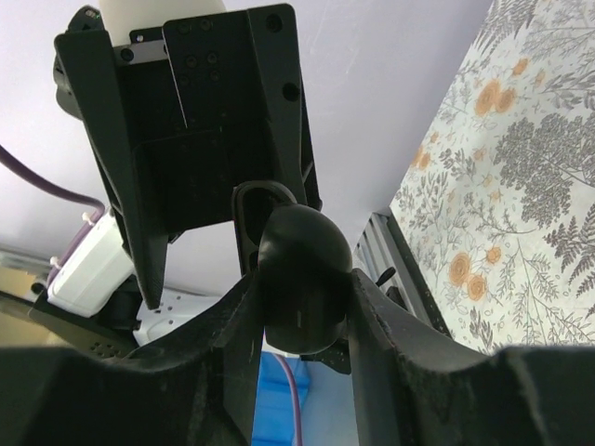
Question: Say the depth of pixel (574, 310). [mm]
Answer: 301 mm

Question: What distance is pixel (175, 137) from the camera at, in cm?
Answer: 20.3 cm

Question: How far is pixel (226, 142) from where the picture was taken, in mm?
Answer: 207 mm

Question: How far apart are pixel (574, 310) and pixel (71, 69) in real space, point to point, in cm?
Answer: 36.0 cm

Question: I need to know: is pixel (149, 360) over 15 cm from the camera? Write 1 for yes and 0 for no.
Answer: 0

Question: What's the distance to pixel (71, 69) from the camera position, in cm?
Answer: 17.0 cm

